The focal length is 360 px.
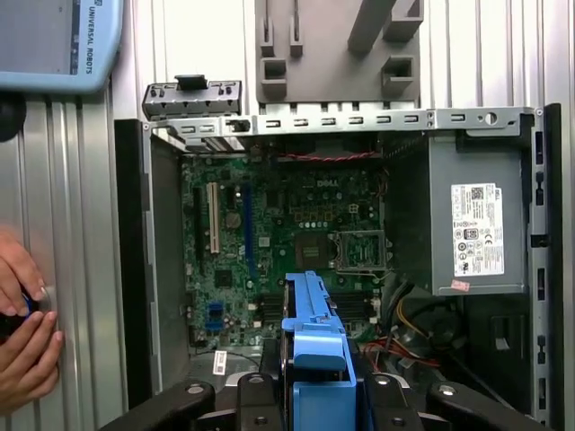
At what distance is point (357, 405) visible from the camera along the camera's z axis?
0.11 m

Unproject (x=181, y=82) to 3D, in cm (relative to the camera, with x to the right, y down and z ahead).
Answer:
(-9.6, -12.5, 31.9)

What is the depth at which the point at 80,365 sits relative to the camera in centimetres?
46.8

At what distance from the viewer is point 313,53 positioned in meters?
0.44

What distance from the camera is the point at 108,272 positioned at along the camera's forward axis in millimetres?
462

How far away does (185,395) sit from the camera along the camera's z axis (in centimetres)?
9.9

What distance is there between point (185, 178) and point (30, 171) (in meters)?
0.21

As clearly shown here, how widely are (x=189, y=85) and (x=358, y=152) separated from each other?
0.538 ft

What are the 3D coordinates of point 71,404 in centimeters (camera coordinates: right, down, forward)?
(-28.7, 24.5, 46.7)

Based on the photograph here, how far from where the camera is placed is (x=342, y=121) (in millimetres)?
280

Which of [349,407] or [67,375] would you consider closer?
[349,407]

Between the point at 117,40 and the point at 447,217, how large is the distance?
0.42m

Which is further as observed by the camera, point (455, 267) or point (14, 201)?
point (14, 201)

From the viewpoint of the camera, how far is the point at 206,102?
0.32 metres

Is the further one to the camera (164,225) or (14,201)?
(14,201)

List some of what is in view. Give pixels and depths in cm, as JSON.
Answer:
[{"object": "small red-and-white sticker", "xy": [460, 285], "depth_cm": 29.8}, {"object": "pendant", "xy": [54, 40], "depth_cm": 42.1}]

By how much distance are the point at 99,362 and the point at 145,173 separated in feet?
1.04

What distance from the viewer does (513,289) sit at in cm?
29.8
